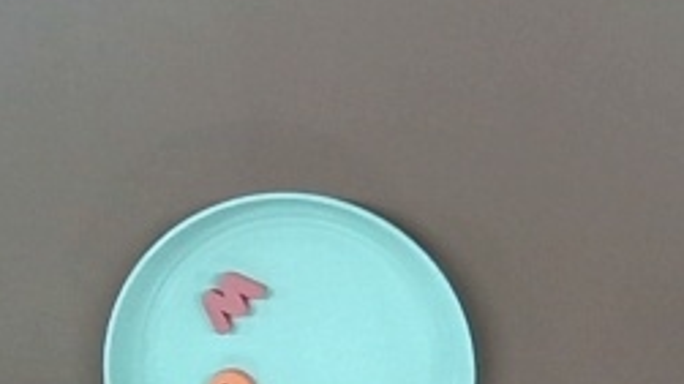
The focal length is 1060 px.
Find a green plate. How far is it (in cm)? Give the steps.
Position in the image: (377, 273)
Edge pixels: (104, 371), (475, 371)
Span in pixels = 475 - 104 = 371 px
True span ≈ 19.9 cm
Distance = focal length · true span / span in pixels = 1060 · 19.9 / 371 = 56.9 cm
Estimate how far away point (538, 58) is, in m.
0.557
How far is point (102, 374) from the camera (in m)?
0.594
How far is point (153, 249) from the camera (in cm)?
55.2
